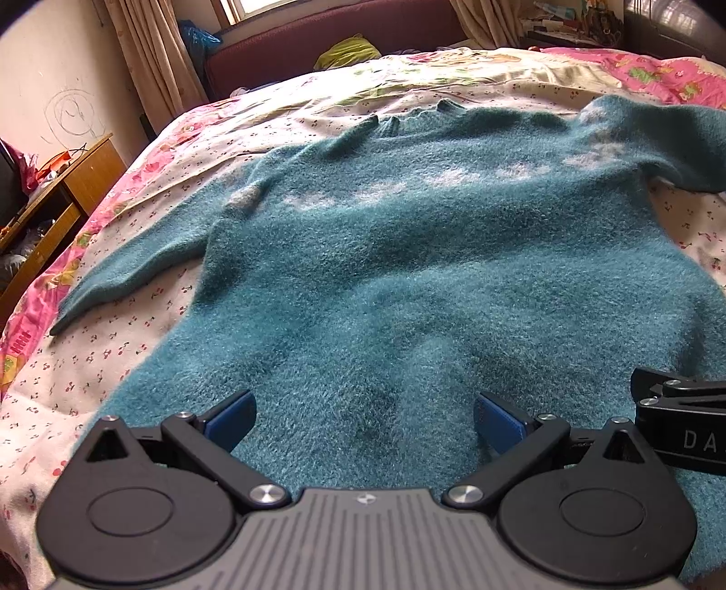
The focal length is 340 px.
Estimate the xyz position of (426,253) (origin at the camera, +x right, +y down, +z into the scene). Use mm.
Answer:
(46, -47, 253)

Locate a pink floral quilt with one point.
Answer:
(657, 68)

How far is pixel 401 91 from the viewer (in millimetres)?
519

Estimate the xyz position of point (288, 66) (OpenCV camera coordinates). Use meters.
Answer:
(-0.461, -1.492, 1.581)

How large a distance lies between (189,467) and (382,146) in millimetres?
391

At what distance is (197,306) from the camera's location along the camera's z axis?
25.1 cm

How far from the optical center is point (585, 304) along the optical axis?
7.00 inches

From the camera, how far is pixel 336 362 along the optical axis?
0.611 ft

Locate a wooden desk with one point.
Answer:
[54, 199]

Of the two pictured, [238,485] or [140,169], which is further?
[140,169]

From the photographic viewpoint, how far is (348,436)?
0.493 feet

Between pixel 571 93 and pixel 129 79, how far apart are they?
2.558 metres

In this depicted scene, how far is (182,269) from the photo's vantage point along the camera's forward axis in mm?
315

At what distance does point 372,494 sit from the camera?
61 mm

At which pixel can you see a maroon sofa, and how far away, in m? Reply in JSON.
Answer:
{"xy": [317, 41], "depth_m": 1.476}

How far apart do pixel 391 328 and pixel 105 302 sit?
356 millimetres

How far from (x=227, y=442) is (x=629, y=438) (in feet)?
0.427

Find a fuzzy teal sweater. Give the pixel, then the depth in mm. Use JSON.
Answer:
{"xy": [386, 272], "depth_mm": 248}

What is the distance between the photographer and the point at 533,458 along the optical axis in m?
0.071

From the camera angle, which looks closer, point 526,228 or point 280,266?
point 526,228

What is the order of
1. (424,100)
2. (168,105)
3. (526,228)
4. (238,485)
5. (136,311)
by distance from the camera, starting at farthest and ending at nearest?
1. (168,105)
2. (424,100)
3. (136,311)
4. (526,228)
5. (238,485)
